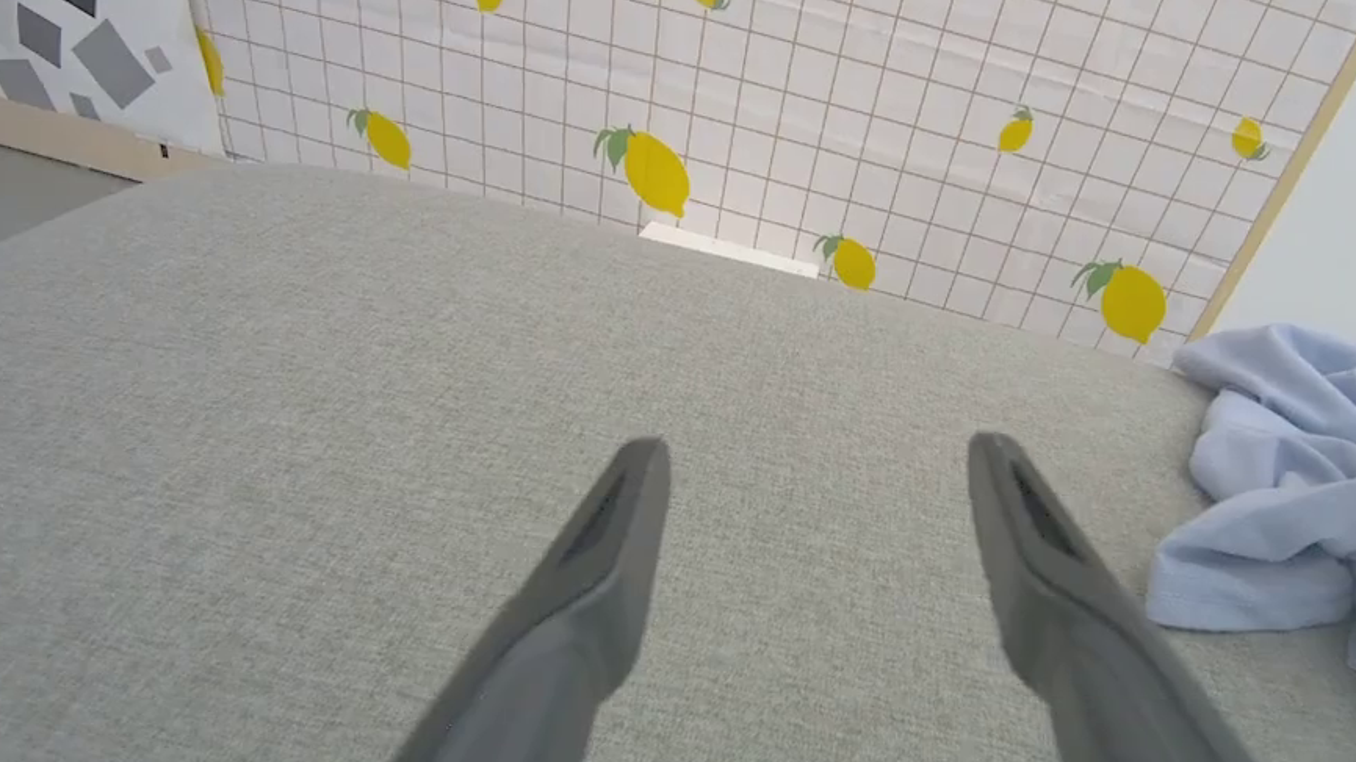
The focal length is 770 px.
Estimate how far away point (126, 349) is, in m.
0.260
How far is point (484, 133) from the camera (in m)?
0.913
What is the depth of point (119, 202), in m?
0.362
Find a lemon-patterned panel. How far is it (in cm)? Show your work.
Position in the image: (763, 57)
Edge pixels: (223, 115), (1320, 115)
Apparent size = 1320 − 223 = 1097 px
True size ≈ 127.4 cm
Distance = focal length × true size ÷ apparent size = 770 × 127.4 ÷ 1097 = 89.4 cm
